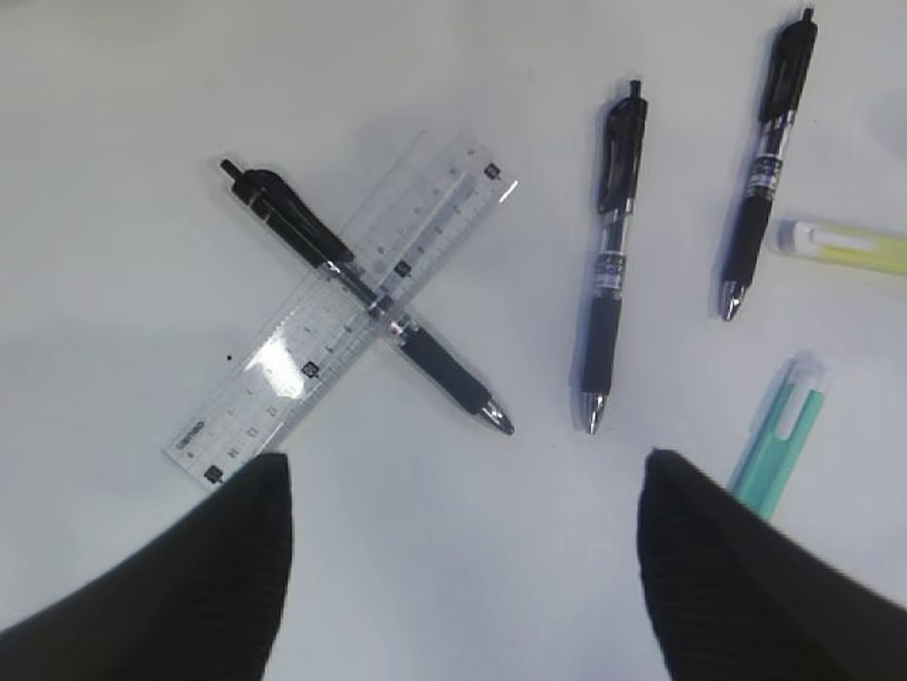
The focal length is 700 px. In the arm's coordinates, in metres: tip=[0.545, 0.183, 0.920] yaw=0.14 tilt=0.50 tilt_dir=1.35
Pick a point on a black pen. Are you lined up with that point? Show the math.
Black pen: at (362, 297)
Going straight down, the gripper lands at: (385, 438)
Error right in the picture ≈ -0.011 m
Error up in the picture ≈ 0.052 m
Picture right, in the arm's axes = (cos(yaw), sin(yaw)) = (cos(0.14), sin(0.14)) = (0.990, 0.140)
Picture up, in the arm's axes = (-sin(yaw), cos(yaw)) = (-0.140, 0.990)
Move = error right · picture right + error up · picture up = -0.011 · (0.990, 0.140) + 0.052 · (-0.140, 0.990) = (-0.018, 0.050) m
New position = tip + move = (0.545, 0.183) + (-0.018, 0.050) = (0.527, 0.233) m
Distance to move = √((-0.018)² + 0.050²) = 0.053 m
Lined up (within 0.02 m)? 0.053 ≥ 0.02, so no
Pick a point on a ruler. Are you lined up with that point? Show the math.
Ruler: at (342, 319)
Going straight down, the gripper lands at: (385, 438)
Error right in the picture ≈ -0.018 m
Error up in the picture ≈ 0.044 m
Picture right, in the arm's axes = (cos(yaw), sin(yaw)) = (cos(0.14), sin(0.14)) = (0.990, 0.140)
Picture up, in the arm's axes = (-sin(yaw), cos(yaw)) = (-0.140, 0.990)
Move = error right · picture right + error up · picture up = -0.018 · (0.990, 0.140) + 0.044 · (-0.140, 0.990) = (-0.024, 0.041) m
New position = tip + move = (0.545, 0.183) + (-0.024, 0.041) = (0.521, 0.224) m
Distance to move = √((-0.024)² + 0.041²) = 0.048 m
Lined up (within 0.02 m)? 0.048 ≥ 0.02, so no
